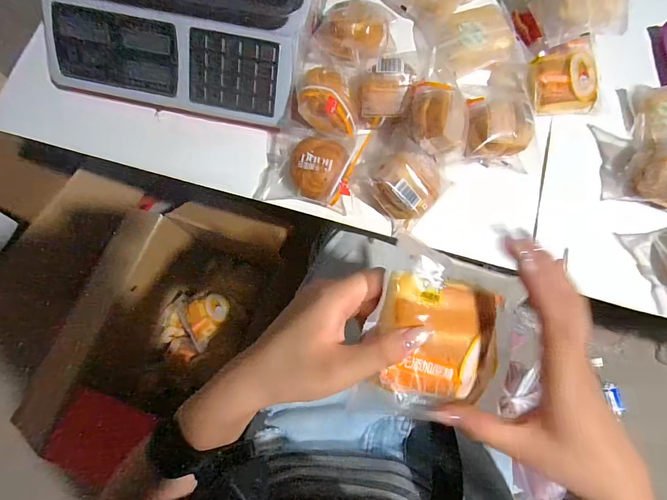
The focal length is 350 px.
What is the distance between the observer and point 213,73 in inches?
17.49

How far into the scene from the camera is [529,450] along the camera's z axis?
0.189 m

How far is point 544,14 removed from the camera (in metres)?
0.452

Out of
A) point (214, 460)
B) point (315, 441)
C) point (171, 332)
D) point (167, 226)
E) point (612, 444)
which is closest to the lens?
point (612, 444)

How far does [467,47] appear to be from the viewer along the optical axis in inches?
19.02

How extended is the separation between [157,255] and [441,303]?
0.618m

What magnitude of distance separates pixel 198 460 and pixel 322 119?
37.6cm

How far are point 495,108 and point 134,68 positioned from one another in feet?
1.517

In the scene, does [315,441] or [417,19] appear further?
[417,19]

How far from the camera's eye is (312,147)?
0.431 metres

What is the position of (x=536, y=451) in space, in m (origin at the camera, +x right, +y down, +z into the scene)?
(0.112, 0.111, 0.187)

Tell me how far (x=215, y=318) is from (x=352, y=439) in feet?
1.456

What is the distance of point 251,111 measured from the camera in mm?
455

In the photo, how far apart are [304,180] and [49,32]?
39.0 centimetres

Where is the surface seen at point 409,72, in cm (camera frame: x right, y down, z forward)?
(9.4, -21.8, 42.1)

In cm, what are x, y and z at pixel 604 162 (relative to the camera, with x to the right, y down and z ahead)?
(36.6, -11.8, 45.3)

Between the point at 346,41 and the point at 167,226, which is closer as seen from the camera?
the point at 346,41

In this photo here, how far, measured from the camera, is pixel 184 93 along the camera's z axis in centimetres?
46.1

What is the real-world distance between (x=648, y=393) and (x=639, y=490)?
89.9 cm

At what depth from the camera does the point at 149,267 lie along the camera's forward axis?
0.666 metres

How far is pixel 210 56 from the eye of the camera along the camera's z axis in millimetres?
438

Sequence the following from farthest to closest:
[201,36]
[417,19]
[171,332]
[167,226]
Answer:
[171,332] → [167,226] → [417,19] → [201,36]

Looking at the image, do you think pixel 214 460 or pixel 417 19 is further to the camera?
pixel 417 19
